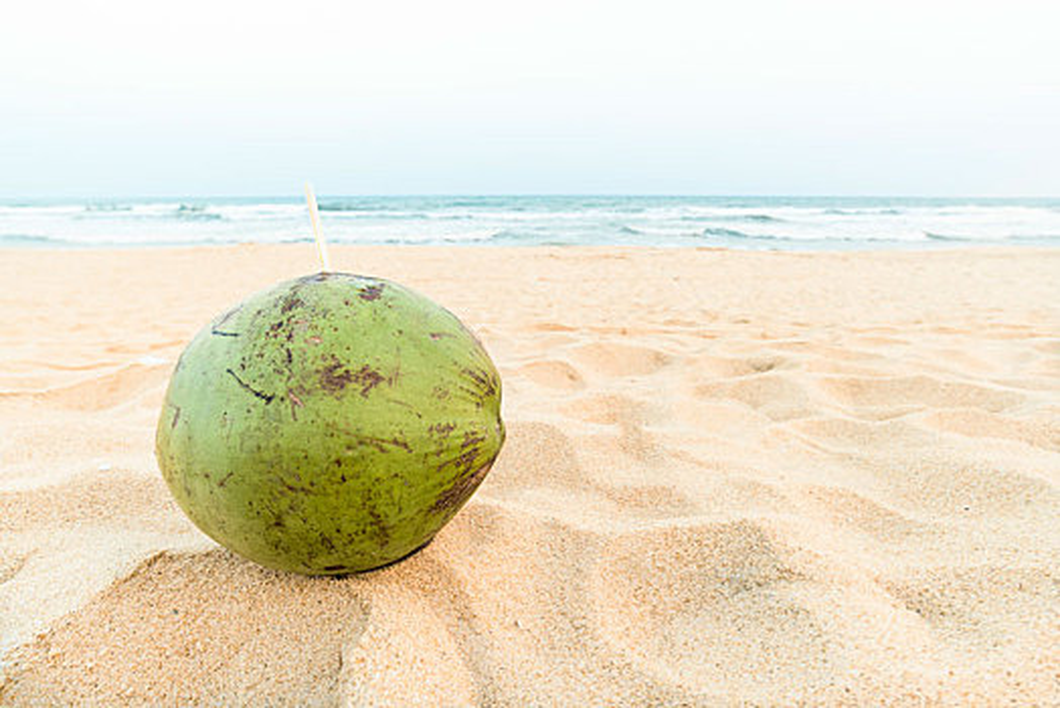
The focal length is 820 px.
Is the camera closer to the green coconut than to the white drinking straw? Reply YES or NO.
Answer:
YES.
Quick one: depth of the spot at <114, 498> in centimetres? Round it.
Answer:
68 centimeters.
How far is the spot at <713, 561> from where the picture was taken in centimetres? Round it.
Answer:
57 centimeters.
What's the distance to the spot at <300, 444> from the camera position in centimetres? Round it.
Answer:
46 centimeters.
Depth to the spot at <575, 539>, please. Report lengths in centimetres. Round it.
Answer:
61 centimeters.
